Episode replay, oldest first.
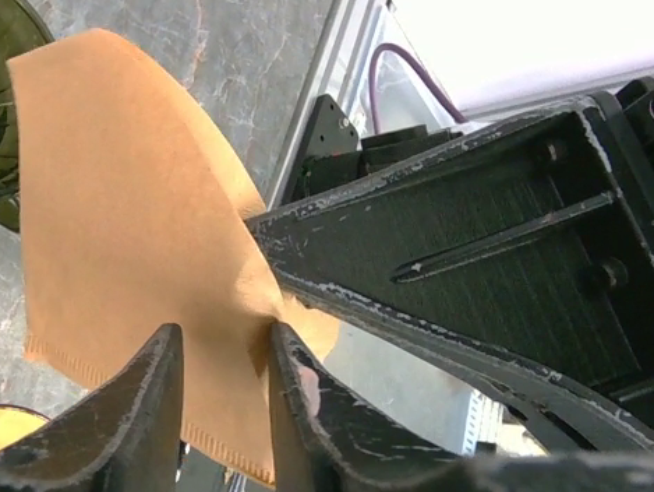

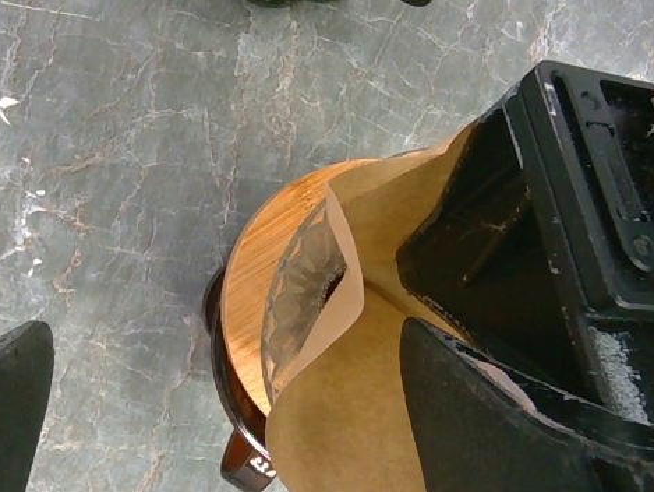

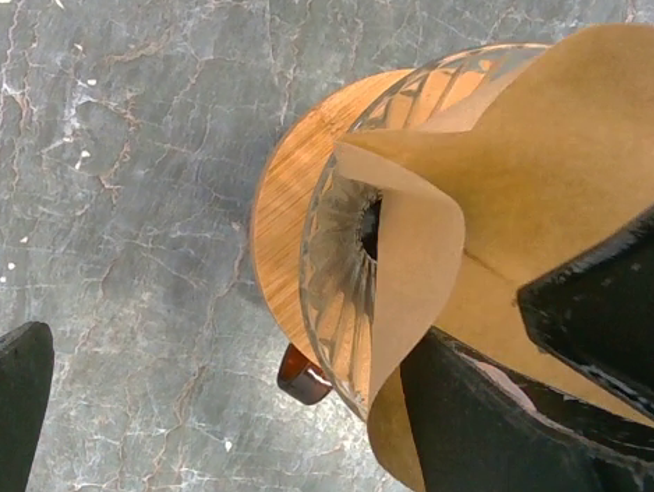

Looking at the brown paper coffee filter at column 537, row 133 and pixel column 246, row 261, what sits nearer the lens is the brown paper coffee filter at column 537, row 133.
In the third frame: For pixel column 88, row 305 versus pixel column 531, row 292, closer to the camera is pixel column 531, row 292.
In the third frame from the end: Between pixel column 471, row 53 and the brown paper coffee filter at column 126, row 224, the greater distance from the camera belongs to pixel column 471, row 53.
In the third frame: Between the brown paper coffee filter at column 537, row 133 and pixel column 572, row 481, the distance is 0.081m.
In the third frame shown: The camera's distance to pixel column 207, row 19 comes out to 0.261m.
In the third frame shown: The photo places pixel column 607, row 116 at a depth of 0.135m.
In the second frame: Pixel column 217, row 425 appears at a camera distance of 0.292m.
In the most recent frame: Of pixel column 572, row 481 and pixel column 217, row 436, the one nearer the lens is pixel column 572, row 481.
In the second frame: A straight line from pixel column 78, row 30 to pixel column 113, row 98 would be 0.033m long.
